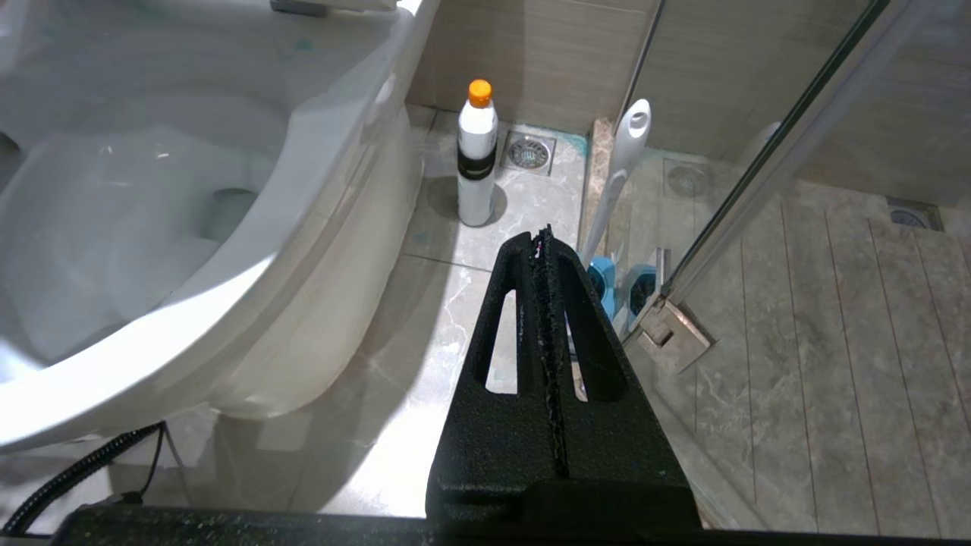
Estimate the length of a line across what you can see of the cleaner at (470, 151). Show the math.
True span: about 5.7 cm
Edges: (457, 151), (495, 153)
Span in the image = sqrt((495 - 457)^2 + (153 - 151)^2) = 38 px
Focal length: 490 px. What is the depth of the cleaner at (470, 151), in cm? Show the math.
Distance from the camera = focal length * true span / span in the image = 490 * 5.7 / 38 = 73.5 cm
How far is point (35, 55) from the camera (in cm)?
48.1
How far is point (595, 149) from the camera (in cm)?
90.6
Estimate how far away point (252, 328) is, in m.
0.402
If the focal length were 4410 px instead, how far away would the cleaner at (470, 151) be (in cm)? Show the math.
Distance from the camera = focal length * true span / span in the image = 4410 * 5.7 / 38 = 661.5 cm
